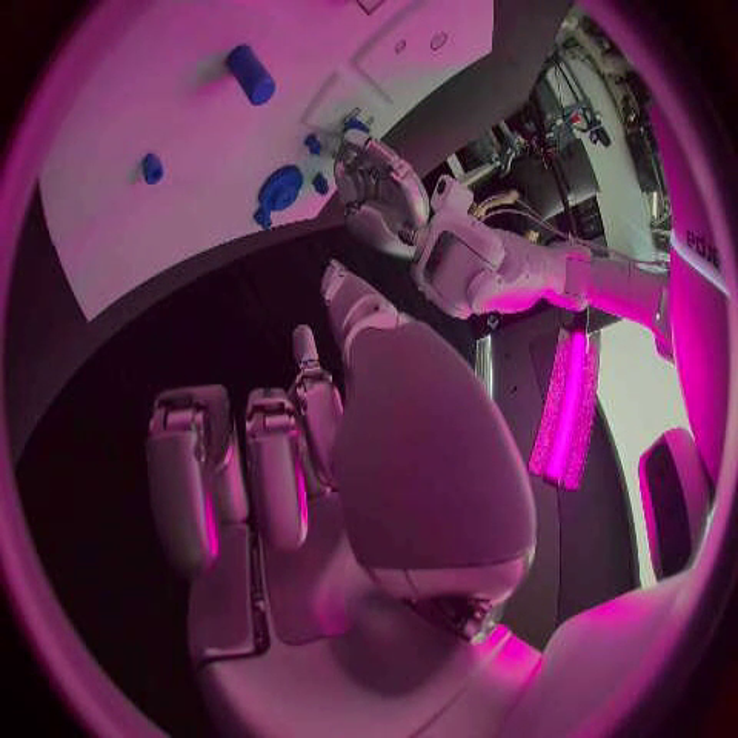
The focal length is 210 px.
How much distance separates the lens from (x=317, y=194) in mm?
301

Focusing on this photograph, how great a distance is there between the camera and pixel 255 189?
0.615 ft

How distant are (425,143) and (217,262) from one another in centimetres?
44.9

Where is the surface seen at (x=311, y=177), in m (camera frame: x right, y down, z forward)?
(-0.075, -0.220, 0.244)

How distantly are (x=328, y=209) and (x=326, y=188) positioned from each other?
14.7cm

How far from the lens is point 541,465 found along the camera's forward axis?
360mm

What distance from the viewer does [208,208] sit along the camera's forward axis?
0.152m

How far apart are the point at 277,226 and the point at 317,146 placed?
0.556ft

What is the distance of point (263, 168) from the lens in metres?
0.166

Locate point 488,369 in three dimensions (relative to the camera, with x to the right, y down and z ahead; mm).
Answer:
(1436, 12, 2126)

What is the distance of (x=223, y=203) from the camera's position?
0.543 ft

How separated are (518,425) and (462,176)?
5.720ft

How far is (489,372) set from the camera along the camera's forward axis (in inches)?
82.65

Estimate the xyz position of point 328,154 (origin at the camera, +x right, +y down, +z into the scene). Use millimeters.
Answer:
(-47, -230, 219)

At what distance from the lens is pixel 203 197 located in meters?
0.135

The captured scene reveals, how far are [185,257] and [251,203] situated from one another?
0.317 ft

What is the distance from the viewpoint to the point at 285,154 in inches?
6.71

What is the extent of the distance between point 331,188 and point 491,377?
7.595ft
